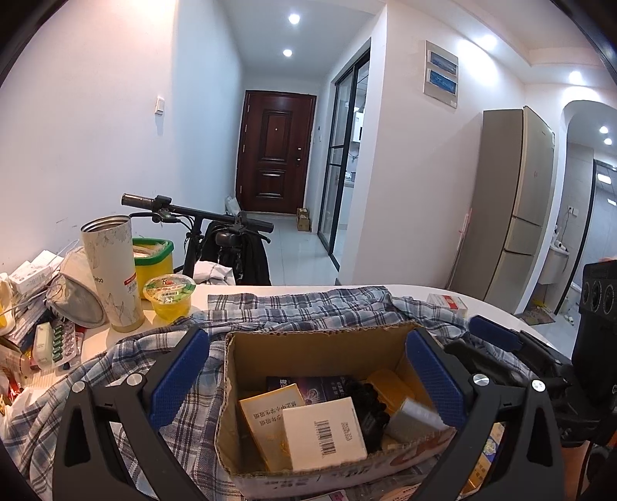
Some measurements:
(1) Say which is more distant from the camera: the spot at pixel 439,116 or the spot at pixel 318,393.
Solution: spot at pixel 439,116
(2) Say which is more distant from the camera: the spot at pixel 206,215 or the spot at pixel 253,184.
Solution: spot at pixel 253,184
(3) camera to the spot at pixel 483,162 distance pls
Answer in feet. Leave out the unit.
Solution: 4.5
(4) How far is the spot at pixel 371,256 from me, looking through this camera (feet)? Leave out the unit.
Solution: 5.3
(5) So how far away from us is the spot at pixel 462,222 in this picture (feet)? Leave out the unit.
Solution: 5.3
